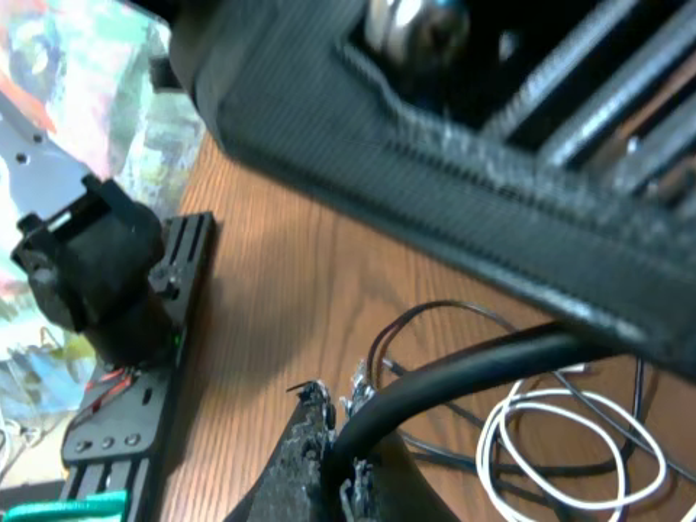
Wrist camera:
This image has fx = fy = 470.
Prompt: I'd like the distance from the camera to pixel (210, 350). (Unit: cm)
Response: 41.5 centimeters.

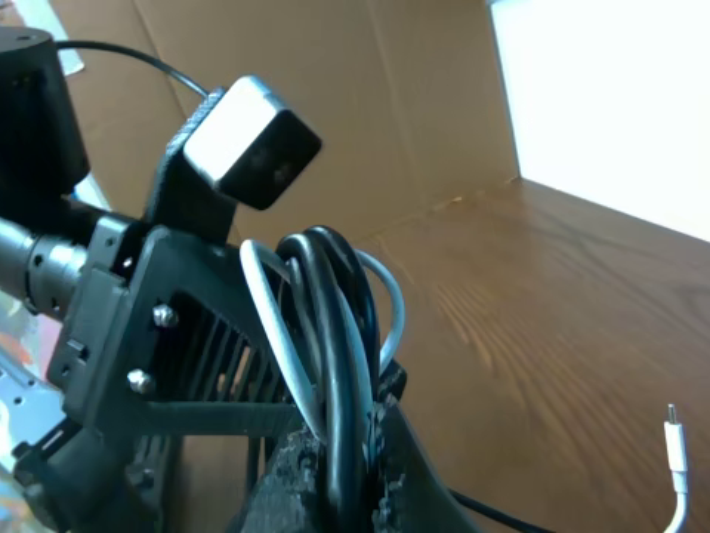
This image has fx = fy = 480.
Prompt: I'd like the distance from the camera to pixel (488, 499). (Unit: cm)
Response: 41.7 centimeters.

